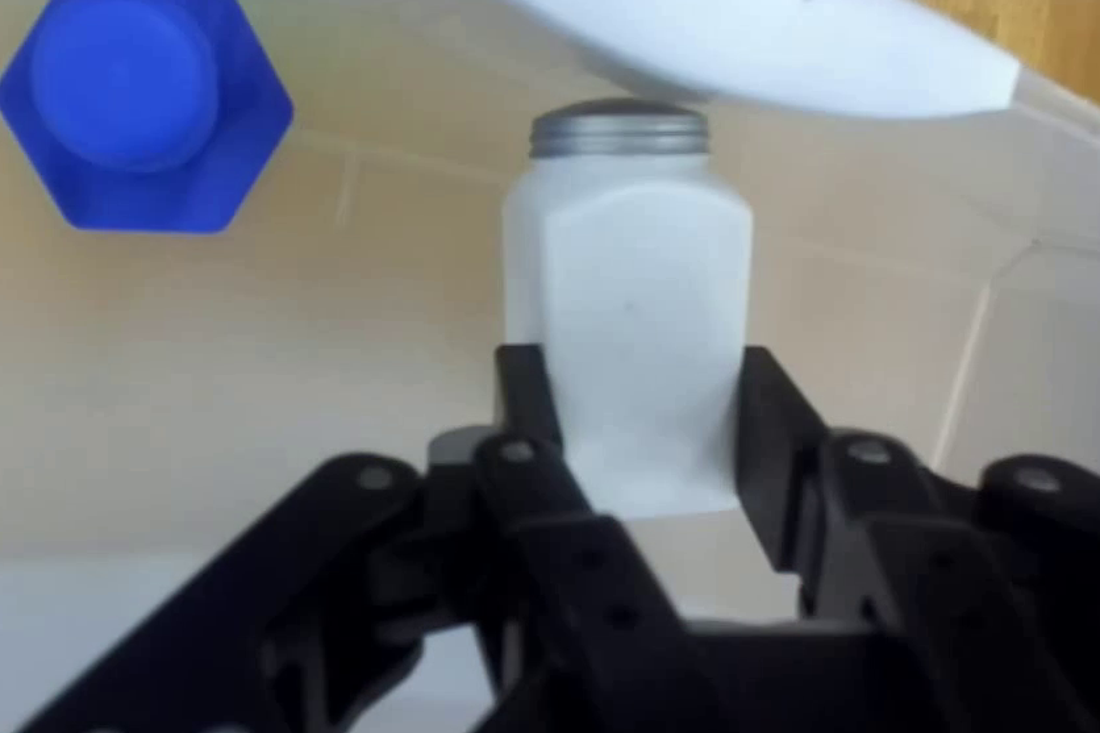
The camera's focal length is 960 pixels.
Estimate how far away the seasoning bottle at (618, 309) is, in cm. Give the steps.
Real size ≈ 4.0 cm
Opposite edges: (504, 309), (748, 309)
Apparent size = 748 - 504 = 244 px
Distance = focal length × real size / apparent size = 960 × 4.0 / 244 = 15.7 cm
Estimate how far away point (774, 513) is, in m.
0.143
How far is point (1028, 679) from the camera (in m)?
0.078
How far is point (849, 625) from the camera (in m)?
0.098
